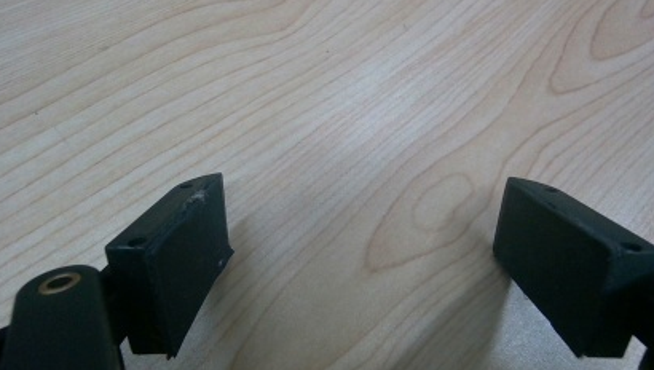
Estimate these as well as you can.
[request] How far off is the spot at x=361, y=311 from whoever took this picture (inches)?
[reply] About 3.8 inches
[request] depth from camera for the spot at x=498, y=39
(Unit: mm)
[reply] About 142 millimetres
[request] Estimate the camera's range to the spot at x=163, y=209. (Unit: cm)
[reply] About 7.2 centimetres
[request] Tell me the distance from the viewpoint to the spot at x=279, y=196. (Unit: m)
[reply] About 0.111 metres
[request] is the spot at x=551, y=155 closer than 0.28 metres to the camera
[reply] Yes
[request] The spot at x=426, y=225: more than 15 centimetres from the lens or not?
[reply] No
